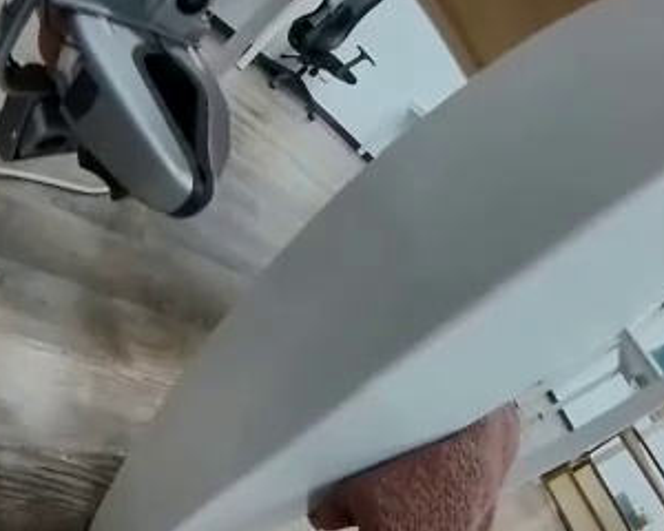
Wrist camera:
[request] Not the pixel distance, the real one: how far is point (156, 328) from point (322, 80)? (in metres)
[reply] 3.232 m
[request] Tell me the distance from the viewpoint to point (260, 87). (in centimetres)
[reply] 213.2 cm
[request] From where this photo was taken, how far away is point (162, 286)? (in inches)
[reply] 18.0 in
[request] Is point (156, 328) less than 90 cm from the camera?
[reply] yes
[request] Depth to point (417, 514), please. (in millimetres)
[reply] 68 mm
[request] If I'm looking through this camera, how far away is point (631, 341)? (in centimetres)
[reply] 121.9 cm
